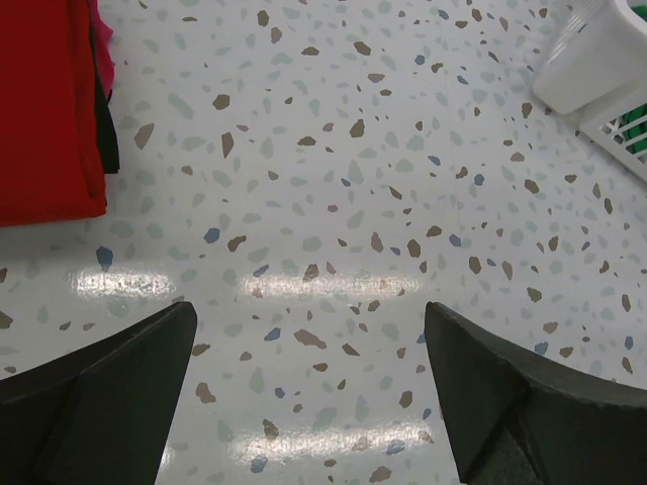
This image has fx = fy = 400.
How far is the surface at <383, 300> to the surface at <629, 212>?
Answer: 35.6 cm or so.
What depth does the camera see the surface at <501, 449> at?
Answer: About 8.5 cm from the camera.
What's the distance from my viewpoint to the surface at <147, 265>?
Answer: The camera is 33.4 cm from the surface at <147, 265>.
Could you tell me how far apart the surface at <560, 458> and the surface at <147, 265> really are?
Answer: Somewhere around 33.3 cm.
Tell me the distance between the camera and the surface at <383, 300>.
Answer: 38.1 cm or so.
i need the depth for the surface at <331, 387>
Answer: 35.0 cm from the camera.
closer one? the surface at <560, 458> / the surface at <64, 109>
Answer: The surface at <560, 458> is closer.
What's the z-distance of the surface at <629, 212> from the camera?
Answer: The camera is 49.0 cm from the surface at <629, 212>.
